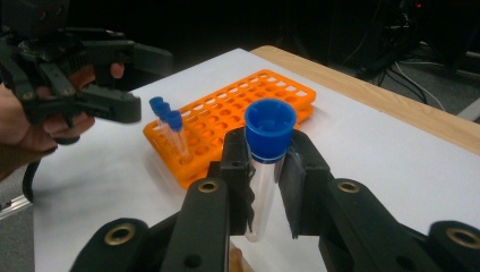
measured depth of the blue cap at [271, 116] ... 3.0 in
the orange rack distance to camera ... 14.2 in
the test tube at [173, 116] depth ... 10.1 in
